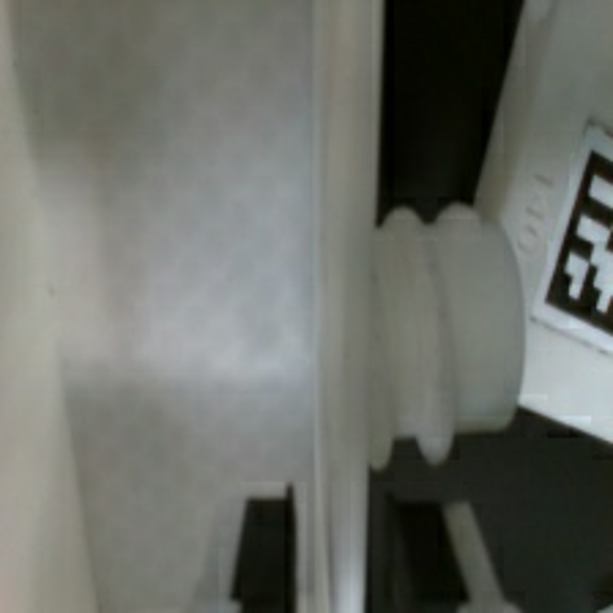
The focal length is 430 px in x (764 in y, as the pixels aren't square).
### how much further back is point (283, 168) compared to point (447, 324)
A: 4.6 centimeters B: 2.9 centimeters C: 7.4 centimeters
B

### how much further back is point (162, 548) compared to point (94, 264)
2.0 centimeters

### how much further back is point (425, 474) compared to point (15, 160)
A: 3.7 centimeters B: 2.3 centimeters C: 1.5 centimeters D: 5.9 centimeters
A

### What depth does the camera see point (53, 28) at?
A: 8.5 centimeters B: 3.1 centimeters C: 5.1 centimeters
A

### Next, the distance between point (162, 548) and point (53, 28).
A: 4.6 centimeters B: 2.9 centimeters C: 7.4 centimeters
C

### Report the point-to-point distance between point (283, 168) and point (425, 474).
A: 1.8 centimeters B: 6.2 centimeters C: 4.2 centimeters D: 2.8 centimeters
B

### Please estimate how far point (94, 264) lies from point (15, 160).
1.9 centimeters

